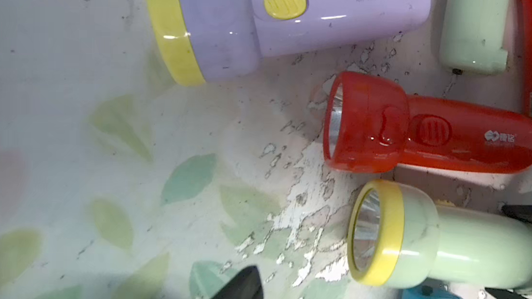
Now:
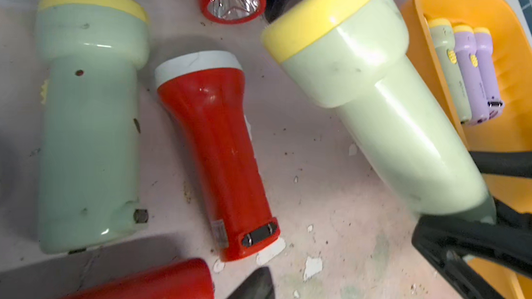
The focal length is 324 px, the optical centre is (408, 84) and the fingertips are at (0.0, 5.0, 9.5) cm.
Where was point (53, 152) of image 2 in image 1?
out of view
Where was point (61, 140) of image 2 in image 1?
out of view
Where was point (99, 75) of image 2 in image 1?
out of view
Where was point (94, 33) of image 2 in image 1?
out of view
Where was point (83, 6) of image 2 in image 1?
out of view
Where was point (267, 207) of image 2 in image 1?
out of view
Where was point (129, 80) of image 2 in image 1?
out of view
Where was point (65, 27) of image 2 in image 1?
out of view
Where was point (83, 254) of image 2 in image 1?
[452, 77]
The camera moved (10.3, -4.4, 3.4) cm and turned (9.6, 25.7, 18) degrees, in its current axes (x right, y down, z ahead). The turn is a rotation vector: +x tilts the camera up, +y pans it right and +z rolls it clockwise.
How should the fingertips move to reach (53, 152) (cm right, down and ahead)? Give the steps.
Match in image 1: out of view, so can't triangulate
Depth ≈ 15.1 cm
Right of the camera ≈ -16.6 cm
Down from the camera ≈ 2.9 cm
Offset = (right, down, depth) - fingertips = (-16.6, 2.9, 15.1) - (0.0, 5.0, 9.5) = (-16.6, -2.1, 5.6) cm
Would the fingertips close on that exact spot? no
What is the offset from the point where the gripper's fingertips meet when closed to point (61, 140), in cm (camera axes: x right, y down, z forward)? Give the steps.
Match in image 1: out of view, so can't triangulate
Depth ≈ 15.2 cm
Right of the camera ≈ -16.3 cm
Down from the camera ≈ 2.4 cm
Offset = (right, down, depth) - fingertips = (-16.3, 2.4, 15.2) - (0.0, 5.0, 9.5) = (-16.3, -2.6, 5.7) cm
Would the fingertips close on that exact spot? no
